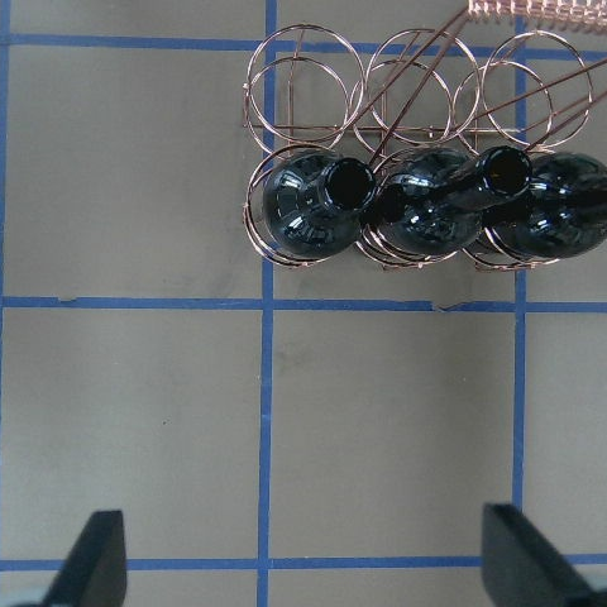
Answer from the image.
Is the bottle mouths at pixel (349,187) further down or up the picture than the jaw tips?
Up
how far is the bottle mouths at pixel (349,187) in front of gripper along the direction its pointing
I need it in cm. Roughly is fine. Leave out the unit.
14
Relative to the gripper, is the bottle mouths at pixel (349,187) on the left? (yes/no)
No
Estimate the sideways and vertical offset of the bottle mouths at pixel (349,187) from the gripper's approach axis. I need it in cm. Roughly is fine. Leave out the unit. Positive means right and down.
3, -10
